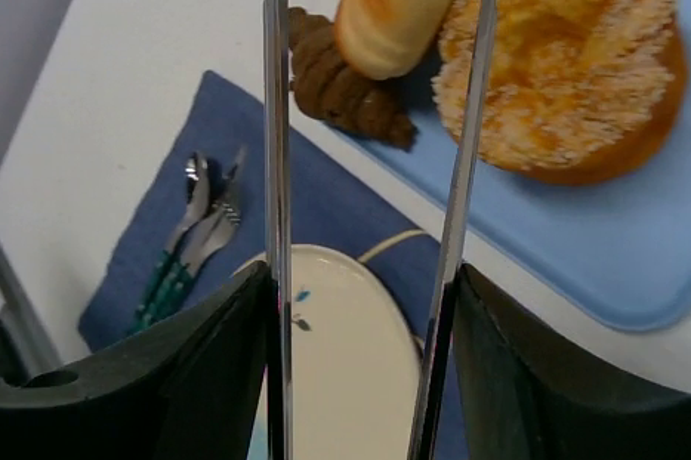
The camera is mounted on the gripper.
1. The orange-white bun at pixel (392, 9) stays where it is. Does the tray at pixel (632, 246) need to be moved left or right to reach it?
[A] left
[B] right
[A] left
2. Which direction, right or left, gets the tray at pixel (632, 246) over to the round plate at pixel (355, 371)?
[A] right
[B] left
[B] left
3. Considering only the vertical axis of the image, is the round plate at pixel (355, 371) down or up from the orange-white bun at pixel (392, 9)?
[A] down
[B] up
[A] down
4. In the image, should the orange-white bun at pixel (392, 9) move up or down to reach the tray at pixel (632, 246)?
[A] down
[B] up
[A] down
